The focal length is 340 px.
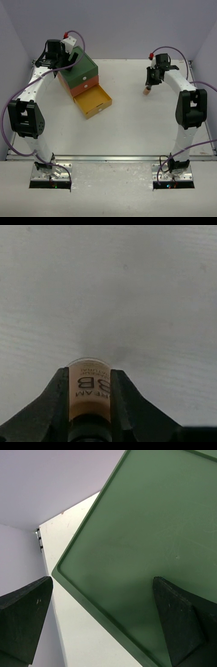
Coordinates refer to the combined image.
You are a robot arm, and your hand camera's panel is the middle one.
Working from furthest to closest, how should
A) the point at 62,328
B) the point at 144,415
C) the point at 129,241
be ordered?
the point at 62,328 → the point at 129,241 → the point at 144,415

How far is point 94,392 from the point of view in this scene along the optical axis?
13.6 centimetres

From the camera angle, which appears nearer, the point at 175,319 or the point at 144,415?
the point at 144,415

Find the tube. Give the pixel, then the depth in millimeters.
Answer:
(90,389), 137 millimeters

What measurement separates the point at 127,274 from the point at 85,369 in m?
0.09

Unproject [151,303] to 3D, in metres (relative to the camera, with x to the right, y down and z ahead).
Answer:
(0.028, -0.020, 0.225)

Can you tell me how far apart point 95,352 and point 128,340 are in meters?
0.03

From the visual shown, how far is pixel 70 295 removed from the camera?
228mm

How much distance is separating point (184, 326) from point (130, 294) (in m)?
0.04

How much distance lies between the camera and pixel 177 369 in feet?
0.77

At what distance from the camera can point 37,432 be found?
0.08 metres

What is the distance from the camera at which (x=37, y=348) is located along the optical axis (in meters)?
0.24

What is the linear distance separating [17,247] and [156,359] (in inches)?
4.79

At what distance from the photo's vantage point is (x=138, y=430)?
3.19 inches

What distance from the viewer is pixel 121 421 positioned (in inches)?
3.56

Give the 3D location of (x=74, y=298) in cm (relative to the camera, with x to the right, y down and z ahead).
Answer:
(-2.3, -2.4, 22.9)

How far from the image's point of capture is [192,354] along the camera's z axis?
9.13 inches
